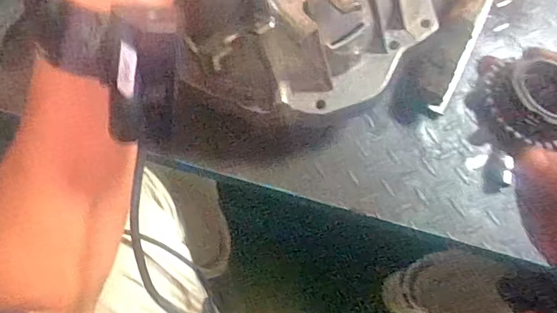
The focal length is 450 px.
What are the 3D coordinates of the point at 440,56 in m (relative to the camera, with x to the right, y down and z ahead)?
(0.175, -0.108, 0.495)

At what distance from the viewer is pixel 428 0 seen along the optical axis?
47.0cm

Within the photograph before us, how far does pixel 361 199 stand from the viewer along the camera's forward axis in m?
0.500

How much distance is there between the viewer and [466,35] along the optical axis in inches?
20.90

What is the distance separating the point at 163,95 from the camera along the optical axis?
0.467 m

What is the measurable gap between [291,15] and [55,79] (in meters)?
0.150

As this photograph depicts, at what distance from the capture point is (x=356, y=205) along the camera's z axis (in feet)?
1.630

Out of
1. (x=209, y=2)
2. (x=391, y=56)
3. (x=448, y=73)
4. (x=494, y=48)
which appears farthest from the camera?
(x=494, y=48)

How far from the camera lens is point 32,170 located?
258 mm

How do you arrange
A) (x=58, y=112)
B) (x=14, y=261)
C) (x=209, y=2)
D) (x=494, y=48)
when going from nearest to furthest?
(x=58, y=112)
(x=14, y=261)
(x=209, y=2)
(x=494, y=48)

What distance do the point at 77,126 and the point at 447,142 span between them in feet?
1.308

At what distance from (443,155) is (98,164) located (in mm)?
380

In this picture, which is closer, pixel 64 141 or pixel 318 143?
pixel 64 141

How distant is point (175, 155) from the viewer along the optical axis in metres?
0.502

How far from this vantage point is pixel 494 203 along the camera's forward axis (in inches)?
19.52

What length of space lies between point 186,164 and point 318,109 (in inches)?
6.50

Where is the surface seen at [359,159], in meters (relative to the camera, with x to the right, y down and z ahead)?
(0.091, 0.004, 0.511)

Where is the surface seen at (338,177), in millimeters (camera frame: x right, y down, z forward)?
(68, 23, 510)

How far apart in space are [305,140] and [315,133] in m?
0.014

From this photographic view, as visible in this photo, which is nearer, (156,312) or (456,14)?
(156,312)

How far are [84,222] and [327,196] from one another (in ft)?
0.937

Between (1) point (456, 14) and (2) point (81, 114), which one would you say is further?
(1) point (456, 14)

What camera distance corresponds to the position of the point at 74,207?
269mm
